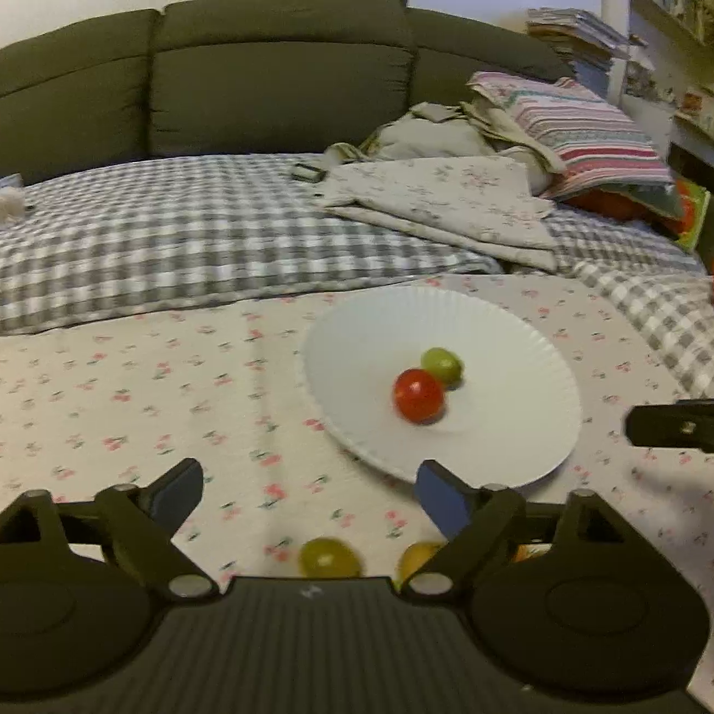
What's the minimum gripper opening that fits around the red tomato seen at x=417, y=390? Tell me briefly.

It measures about 36 mm.

Distance of the white ribbed plate seen at x=512, y=422 from the lens? Tell me briefly.

The white ribbed plate seen at x=512, y=422 sits about 274 mm away.

I'm wondering how far the grey checked blanket seen at x=161, y=234 is from the white ribbed plate seen at x=512, y=422. Tell me briefly.

385 mm

closer one? the red tomato seen at x=417, y=390 / the grey checked blanket seen at x=161, y=234
Tell me briefly.

The red tomato.

